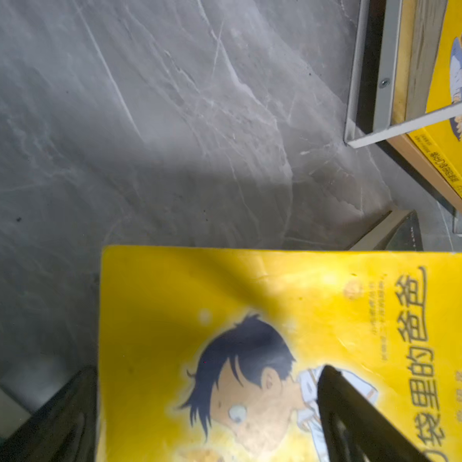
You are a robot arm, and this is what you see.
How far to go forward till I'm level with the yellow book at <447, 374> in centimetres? about 1.6 centimetres
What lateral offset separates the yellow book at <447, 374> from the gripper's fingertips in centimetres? right: 11.0 centimetres
